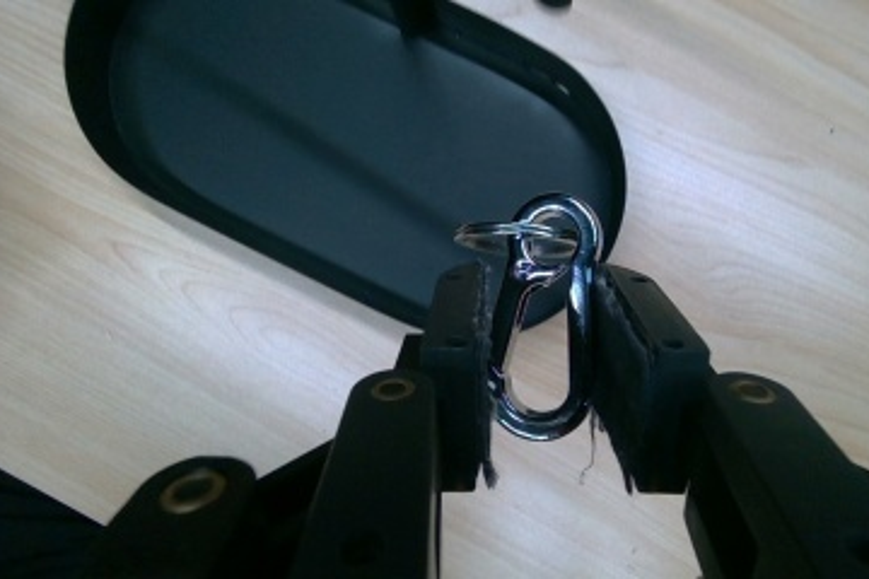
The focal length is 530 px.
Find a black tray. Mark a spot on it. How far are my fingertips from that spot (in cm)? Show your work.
Where the fingertips would meet: pixel (540, 319), depth ≈ 11.2 cm
Black tray: pixel (339, 126), depth ≈ 28.7 cm
Forward = object depth - fingertip depth = 28.7 - 11.2 = 17.5 cm
Right of the fingertips ≈ -9.6 cm
Down from the fingertips ≈ -9.6 cm
Straight-line distance = √(forward² + right² + down²) = √(17.5² + (-9.6)² + (-9.6)²) = 22.1 cm
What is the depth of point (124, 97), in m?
0.288
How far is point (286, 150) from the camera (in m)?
0.288
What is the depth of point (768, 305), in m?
0.288
